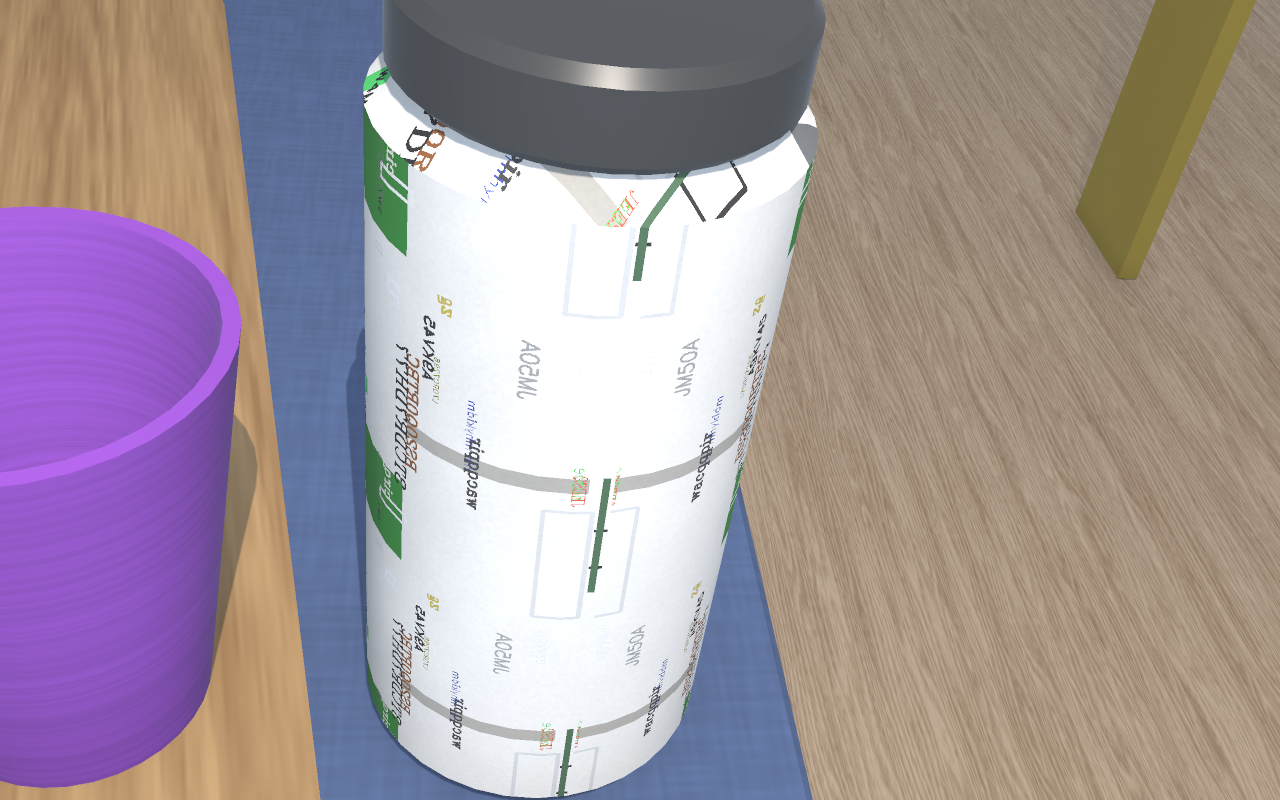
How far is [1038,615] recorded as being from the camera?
155.3cm

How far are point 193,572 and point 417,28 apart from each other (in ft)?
0.360

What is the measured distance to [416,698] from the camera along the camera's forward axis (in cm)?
25.0

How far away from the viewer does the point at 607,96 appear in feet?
0.551

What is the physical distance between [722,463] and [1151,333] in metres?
1.946

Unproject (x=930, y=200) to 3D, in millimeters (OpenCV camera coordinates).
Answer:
(472, -324, 2237)

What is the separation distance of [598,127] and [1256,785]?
1454 mm

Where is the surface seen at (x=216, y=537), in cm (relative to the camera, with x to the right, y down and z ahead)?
(-7.5, 2.4, 24.2)

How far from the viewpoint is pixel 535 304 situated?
18.5 centimetres

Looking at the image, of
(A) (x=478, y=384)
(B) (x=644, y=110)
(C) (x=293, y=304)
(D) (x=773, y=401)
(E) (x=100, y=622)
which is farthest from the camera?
(D) (x=773, y=401)

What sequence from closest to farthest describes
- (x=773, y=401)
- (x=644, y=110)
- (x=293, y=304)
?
1. (x=644, y=110)
2. (x=293, y=304)
3. (x=773, y=401)

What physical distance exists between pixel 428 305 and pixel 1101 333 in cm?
194.2

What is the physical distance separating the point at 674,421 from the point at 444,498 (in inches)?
1.54

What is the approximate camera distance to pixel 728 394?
8.21 inches

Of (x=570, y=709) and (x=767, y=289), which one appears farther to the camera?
(x=570, y=709)

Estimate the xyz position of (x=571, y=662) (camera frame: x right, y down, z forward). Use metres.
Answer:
(-0.012, 0.044, 0.233)

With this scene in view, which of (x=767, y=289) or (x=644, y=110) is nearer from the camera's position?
(x=644, y=110)

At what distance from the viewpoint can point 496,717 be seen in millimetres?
243

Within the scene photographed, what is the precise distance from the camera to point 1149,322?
2.041 m

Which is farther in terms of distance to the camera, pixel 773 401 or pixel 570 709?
pixel 773 401

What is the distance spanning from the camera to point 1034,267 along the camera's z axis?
6.953ft

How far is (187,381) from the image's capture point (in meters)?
0.251
